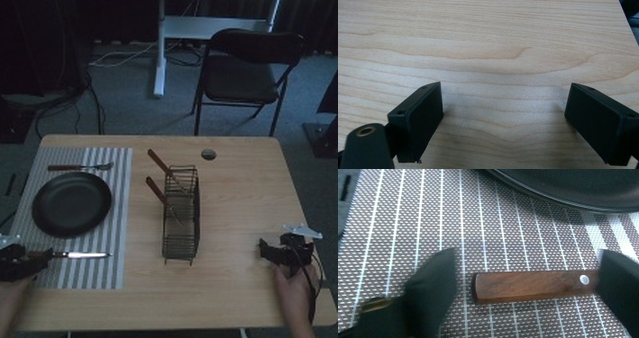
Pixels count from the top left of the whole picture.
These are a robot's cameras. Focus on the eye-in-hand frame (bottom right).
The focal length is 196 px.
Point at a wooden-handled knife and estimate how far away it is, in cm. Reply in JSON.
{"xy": [535, 285], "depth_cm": 10.2}
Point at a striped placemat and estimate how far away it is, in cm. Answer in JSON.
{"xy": [498, 227], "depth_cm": 12.8}
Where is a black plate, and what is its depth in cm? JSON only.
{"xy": [588, 173], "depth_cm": 16.0}
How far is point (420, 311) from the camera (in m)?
0.062
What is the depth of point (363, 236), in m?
0.108
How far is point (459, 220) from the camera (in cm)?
12.5
